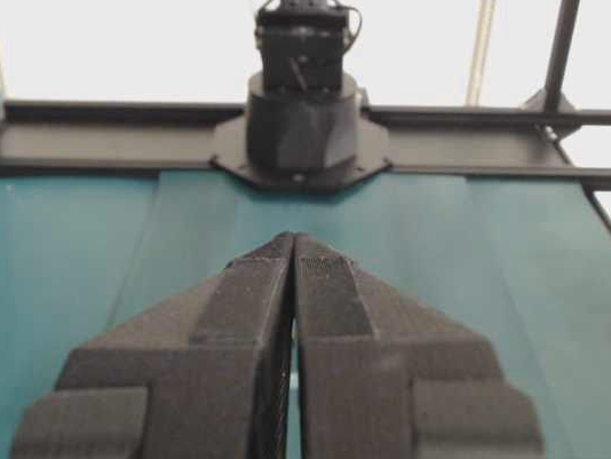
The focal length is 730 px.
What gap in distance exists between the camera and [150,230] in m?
0.624

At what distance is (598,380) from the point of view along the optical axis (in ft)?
1.576

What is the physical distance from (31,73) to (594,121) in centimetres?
97.2

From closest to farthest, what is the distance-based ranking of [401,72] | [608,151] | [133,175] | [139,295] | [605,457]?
[605,457] → [139,295] → [133,175] → [608,151] → [401,72]

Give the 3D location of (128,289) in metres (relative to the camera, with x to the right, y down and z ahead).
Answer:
(-0.133, 0.045, 0.549)

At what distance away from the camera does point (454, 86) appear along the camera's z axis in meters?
1.377

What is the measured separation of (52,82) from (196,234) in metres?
0.851

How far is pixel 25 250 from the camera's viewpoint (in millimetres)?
608

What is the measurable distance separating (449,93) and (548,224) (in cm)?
77.4

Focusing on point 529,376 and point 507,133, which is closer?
point 529,376

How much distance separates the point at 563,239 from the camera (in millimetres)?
634

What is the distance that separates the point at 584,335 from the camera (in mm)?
520

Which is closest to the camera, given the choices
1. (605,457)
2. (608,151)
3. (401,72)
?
(605,457)

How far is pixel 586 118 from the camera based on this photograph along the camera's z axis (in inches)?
34.55

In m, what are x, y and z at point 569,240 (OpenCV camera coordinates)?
(0.230, 0.010, 0.632)

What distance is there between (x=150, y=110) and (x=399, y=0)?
62.6cm

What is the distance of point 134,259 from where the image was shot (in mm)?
590

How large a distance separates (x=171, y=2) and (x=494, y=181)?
2.445 ft

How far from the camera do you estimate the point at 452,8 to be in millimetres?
1300

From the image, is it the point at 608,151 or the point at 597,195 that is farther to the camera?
the point at 608,151

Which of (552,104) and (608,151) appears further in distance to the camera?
(608,151)

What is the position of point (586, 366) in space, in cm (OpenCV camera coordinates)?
(19.0, 9.3, 49.2)

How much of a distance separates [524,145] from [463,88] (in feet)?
1.977
